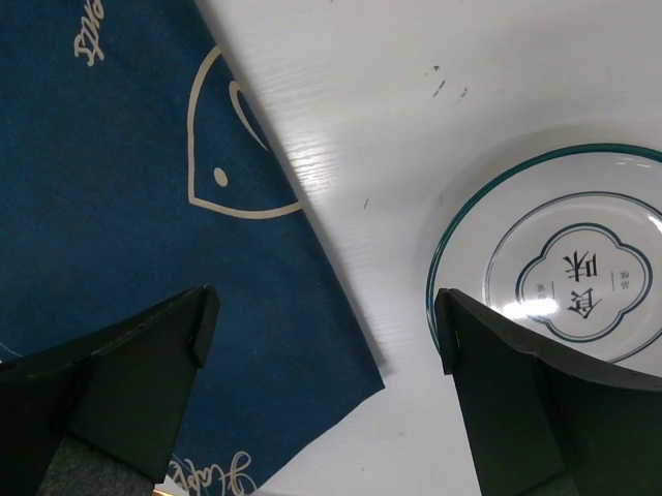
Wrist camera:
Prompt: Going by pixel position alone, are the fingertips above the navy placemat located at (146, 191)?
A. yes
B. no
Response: B

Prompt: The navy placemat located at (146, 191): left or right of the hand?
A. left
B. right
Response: A

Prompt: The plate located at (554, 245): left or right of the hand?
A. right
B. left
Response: A

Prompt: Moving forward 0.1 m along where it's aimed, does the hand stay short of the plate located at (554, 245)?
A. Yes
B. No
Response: B

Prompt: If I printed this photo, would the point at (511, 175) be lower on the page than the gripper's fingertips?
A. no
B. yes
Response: A

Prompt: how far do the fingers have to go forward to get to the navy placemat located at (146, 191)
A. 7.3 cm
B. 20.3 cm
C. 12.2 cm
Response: C

